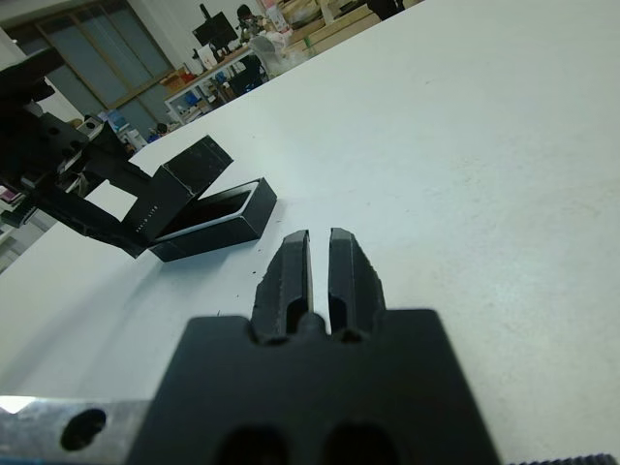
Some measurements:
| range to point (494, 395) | 3.3 in |
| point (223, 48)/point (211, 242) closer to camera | point (211, 242) |
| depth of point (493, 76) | 8.3 in |
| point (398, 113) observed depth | 9.4 in |
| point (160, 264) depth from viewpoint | 9.8 in |
